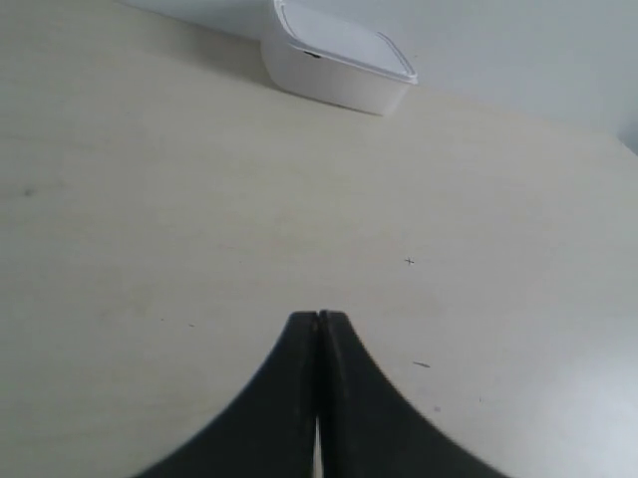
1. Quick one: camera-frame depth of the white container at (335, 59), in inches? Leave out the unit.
21.9
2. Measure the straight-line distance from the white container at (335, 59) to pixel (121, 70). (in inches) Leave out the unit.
8.9
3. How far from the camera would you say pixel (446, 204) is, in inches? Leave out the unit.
21.0
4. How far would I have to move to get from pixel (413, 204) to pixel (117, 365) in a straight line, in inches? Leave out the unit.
13.1
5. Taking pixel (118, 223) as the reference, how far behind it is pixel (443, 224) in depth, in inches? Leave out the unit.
6.5
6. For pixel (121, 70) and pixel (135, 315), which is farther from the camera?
pixel (121, 70)
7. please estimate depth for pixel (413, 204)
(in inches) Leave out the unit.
20.0
